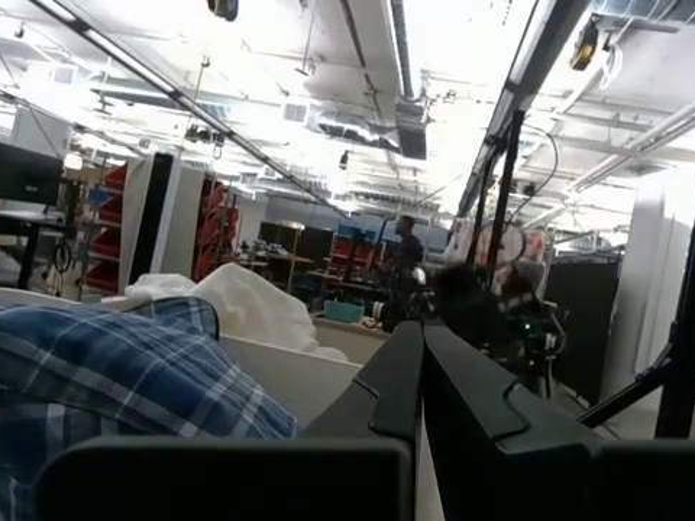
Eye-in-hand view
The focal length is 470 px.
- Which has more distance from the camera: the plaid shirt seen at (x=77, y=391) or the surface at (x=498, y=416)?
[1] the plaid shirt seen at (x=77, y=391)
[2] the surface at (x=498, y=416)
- 1
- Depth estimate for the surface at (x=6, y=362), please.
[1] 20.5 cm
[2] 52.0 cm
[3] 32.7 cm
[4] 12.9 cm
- 1
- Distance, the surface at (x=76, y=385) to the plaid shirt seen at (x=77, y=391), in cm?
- 0.3 cm
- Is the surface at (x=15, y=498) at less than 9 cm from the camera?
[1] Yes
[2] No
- 2
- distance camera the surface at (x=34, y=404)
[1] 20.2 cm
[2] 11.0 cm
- 1
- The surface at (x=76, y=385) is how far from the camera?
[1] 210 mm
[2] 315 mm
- 1
